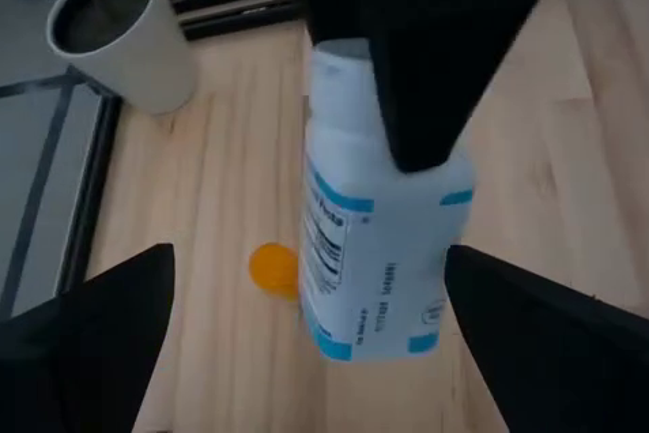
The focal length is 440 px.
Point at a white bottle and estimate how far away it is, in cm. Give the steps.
Pixel: (387, 215)
Edges: (306, 198), (469, 205)
Span in pixels = sqrt((469 - 306)^2 + (205 - 198)^2) = 163 px
Physical span ≈ 4.2 cm
Depth = focal length * physical span / span in pixels = 440 * 4.2 / 163 = 11.3 cm
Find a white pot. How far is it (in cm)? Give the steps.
Pixel: (142, 66)
Edges: (77, 67), (175, 17)
Span in pixels = sqrt((175 - 77)^2 + (67 - 17)^2) = 110 px
Physical span ≈ 11.7 cm
Depth = focal length * physical span / span in pixels = 440 * 11.7 / 110 = 46.8 cm
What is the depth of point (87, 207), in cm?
51.7
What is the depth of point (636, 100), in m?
0.395
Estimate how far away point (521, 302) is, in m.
0.080
